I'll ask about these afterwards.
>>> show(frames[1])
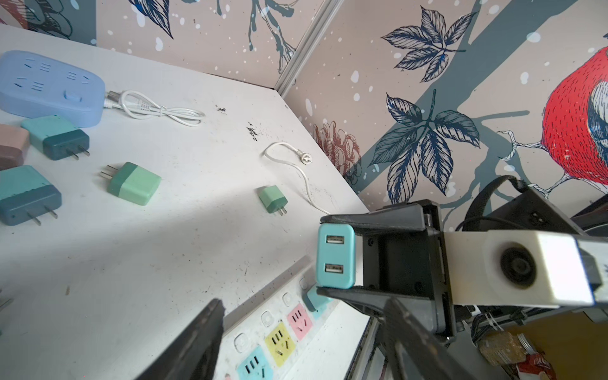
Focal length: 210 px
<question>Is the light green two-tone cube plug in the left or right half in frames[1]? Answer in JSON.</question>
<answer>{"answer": "left"}</answer>
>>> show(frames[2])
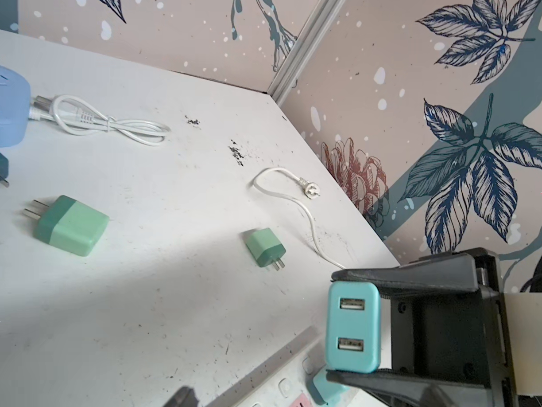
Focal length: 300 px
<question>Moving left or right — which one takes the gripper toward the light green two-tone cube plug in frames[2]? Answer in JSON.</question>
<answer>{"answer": "left"}</answer>
